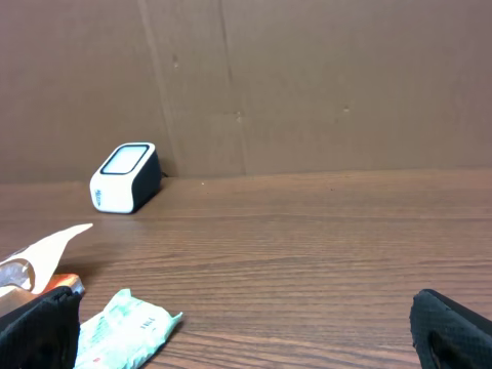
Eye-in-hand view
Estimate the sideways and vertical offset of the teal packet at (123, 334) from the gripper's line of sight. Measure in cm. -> 12.1 centimetres left, 18.3 centimetres down
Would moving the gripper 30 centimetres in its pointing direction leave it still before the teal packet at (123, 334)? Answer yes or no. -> No
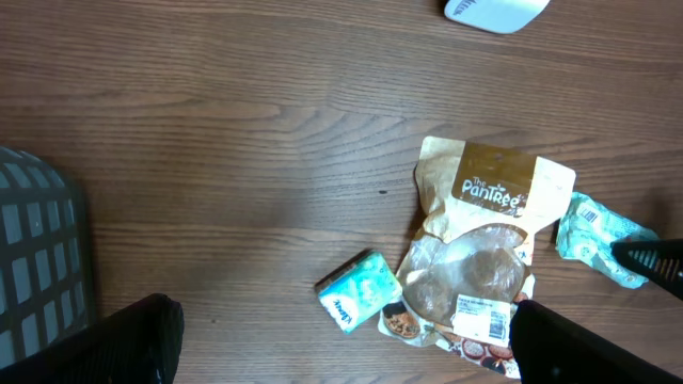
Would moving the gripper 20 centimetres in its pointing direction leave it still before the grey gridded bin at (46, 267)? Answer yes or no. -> No
